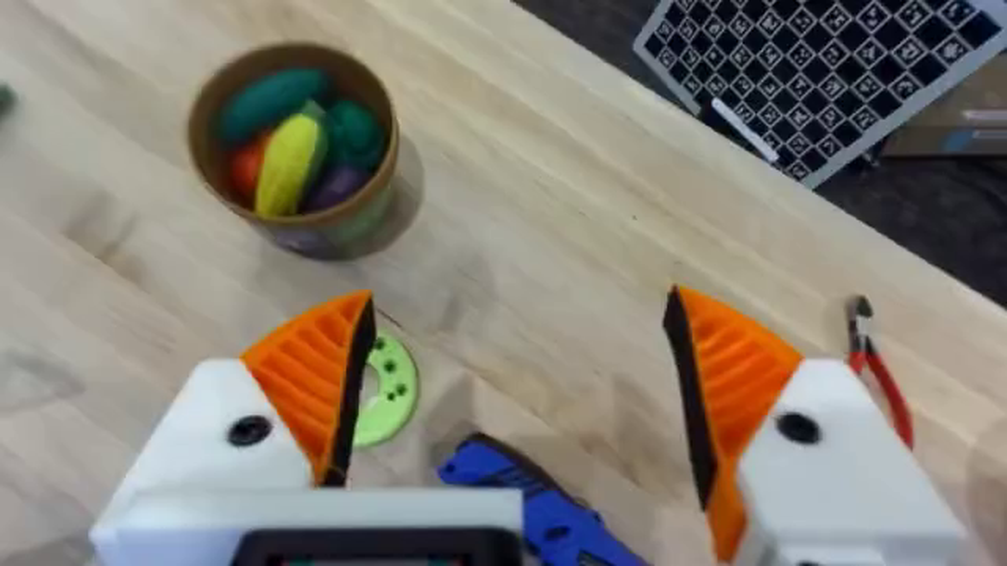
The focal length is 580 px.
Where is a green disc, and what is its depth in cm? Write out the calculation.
Location: (386, 409)
Endpoints: (381, 442), (399, 341)
Size in pixels = √((399 − 381)² + (442 − 341)²) = 103 px
Actual size ≈ 7.4 cm
Depth = focal length × actual size ÷ size in pixels = 580 × 7.4 ÷ 103 = 41.7 cm
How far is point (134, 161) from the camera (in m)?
0.478
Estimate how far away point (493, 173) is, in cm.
50.8
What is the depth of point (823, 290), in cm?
50.8
